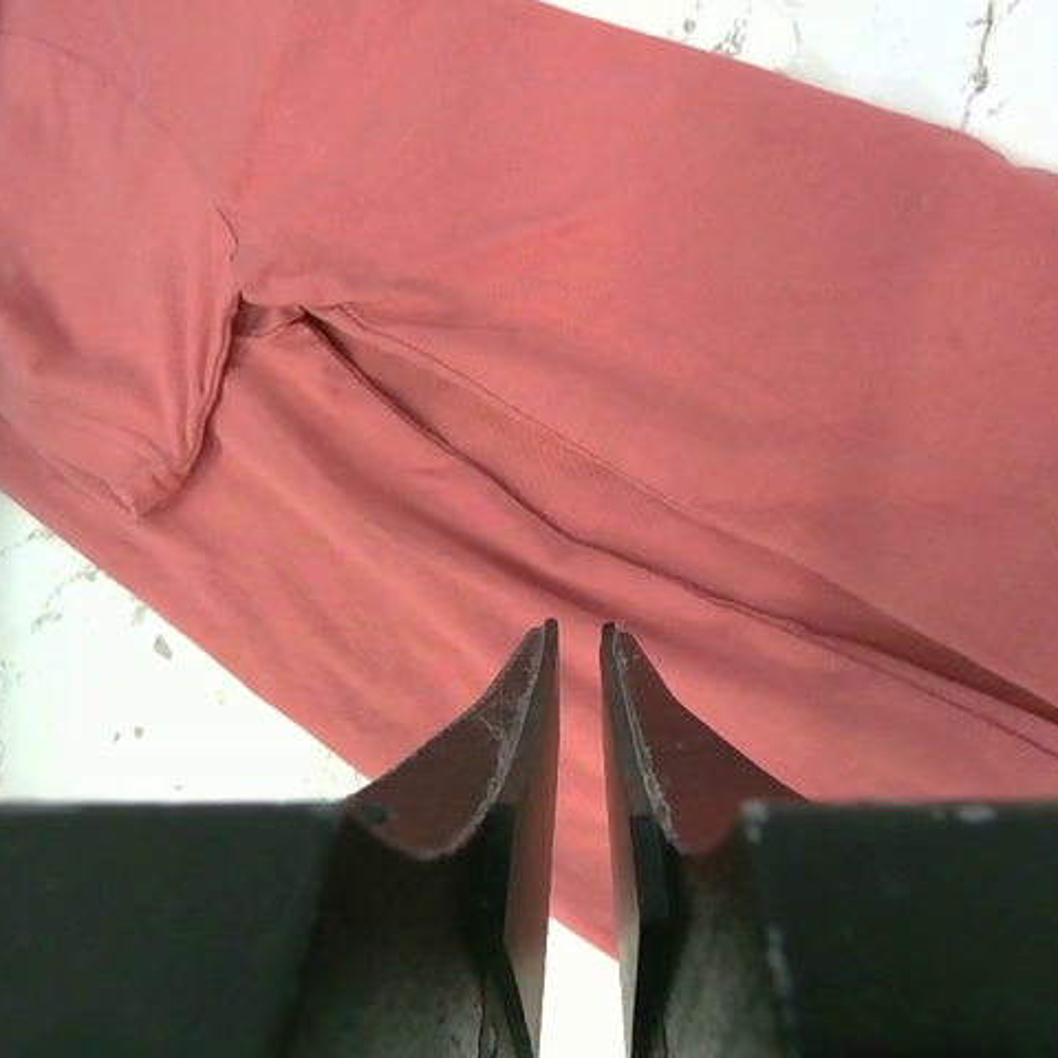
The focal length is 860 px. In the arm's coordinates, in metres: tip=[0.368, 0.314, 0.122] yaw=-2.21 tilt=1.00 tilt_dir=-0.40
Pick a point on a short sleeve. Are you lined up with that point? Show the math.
Short sleeve: at (87, 309)
Going straight down, the gripper lands at: (708, 633)
Offset right in the picture ≈ -0.241 m
Offset up in the picture ≈ 0.125 m
Picture right, in the arm's axes = (cos(yaw), sin(yaw)) = (cos(-2.21), sin(-2.21)) = (-0.597, -0.803)
Picture up, in the arm's axes = (-sin(yaw), cos(yaw)) = (0.803, -0.597)
Move = offset right × picture right + offset up × picture up = -0.241 × (-0.597, -0.803) + 0.125 × (0.803, -0.597) = (0.244, 0.119) m
New position = tip + move = (0.368, 0.314) + (0.244, 0.119) = (0.612, 0.433) m
Length of the move = √(0.244² + 0.119²) = 0.271 m
Lined up (within 0.02 m)? 0.271 ≥ 0.02, so no
